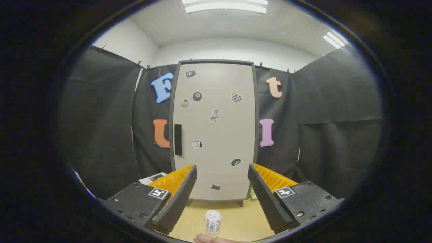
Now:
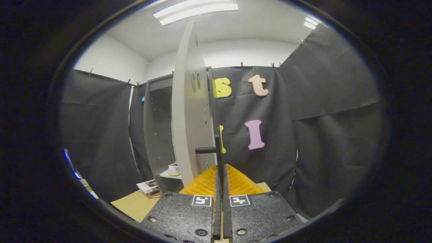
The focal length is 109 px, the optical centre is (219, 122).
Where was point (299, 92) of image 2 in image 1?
[309, 99]
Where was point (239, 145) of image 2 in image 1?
hidden
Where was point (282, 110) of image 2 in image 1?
[292, 113]
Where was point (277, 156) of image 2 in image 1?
[282, 153]
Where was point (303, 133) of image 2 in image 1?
[307, 136]
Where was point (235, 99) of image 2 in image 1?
hidden
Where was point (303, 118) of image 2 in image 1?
[309, 122]
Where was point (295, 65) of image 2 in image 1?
[309, 76]
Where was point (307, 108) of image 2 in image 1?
[313, 114]
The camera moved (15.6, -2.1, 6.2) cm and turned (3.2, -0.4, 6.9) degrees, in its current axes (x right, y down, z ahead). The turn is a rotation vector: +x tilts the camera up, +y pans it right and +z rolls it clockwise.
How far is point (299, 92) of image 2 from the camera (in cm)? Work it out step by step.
In image 1: (309, 99)
Lens distortion: too large to triangulate
Estimated depth ≈ 68.7 cm
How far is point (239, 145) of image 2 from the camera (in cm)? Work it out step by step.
In image 1: hidden, so can't triangulate
Estimated depth ≈ 94.5 cm
